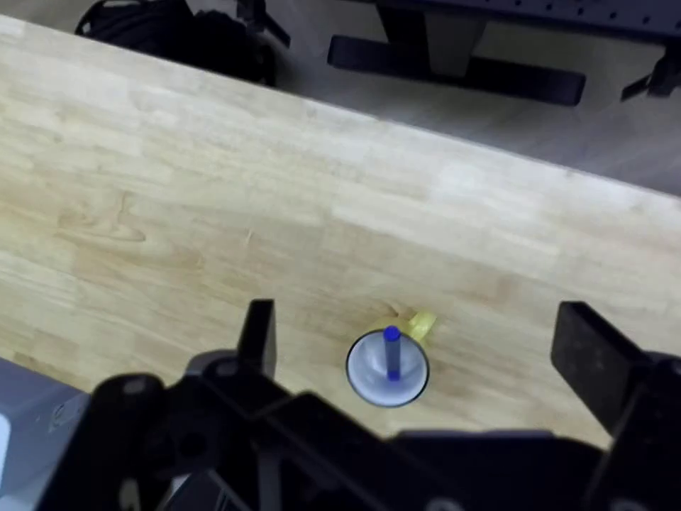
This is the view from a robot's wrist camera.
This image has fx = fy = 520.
whats closer to the camera the surface at (91, 411) or the surface at (304, 149)

The surface at (91, 411).

whats closer to the camera the surface at (662, 215) or the surface at (8, 294)

The surface at (662, 215).

whats closer to the camera the surface at (569, 72) or the surface at (523, 237)

The surface at (523, 237).

